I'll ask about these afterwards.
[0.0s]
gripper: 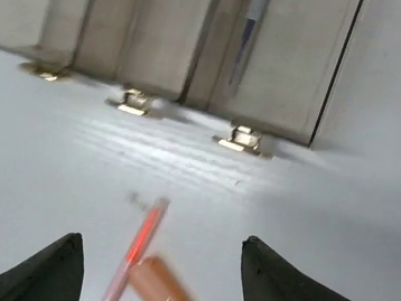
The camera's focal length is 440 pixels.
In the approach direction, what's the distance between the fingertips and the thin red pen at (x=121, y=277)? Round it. about 9 centimeters
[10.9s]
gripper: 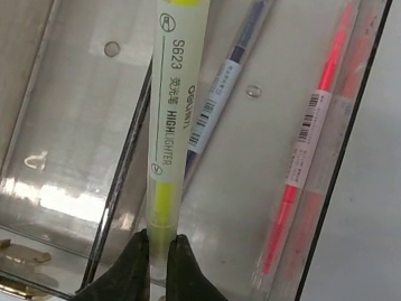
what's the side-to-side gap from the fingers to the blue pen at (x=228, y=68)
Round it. 3 centimeters right
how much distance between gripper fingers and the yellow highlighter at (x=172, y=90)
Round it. about 6 centimeters
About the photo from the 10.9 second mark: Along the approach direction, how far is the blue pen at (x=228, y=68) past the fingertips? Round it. about 11 centimeters
